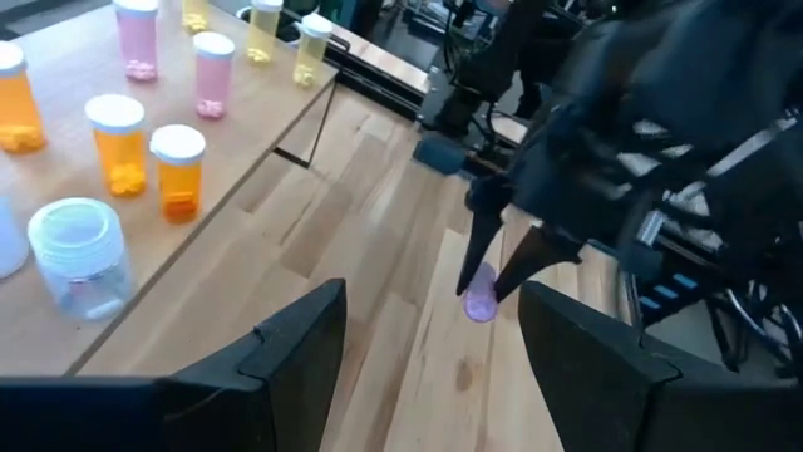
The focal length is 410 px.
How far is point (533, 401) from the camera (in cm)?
46.1
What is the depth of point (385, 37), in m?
2.51
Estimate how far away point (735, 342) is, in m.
2.06
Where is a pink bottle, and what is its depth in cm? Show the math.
Location: (213, 44)
Edges: (213, 33), (213, 118)
Apparent size = 118 - 33 = 85 px
Actual size ~ 6.4 cm
Distance from the camera = focal length * actual size / apparent size = 410 * 6.4 / 85 = 30.9 cm
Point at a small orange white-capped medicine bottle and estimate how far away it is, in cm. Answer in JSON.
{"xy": [20, 119], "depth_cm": 23.9}
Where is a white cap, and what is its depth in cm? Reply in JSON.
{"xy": [177, 139], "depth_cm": 22.6}
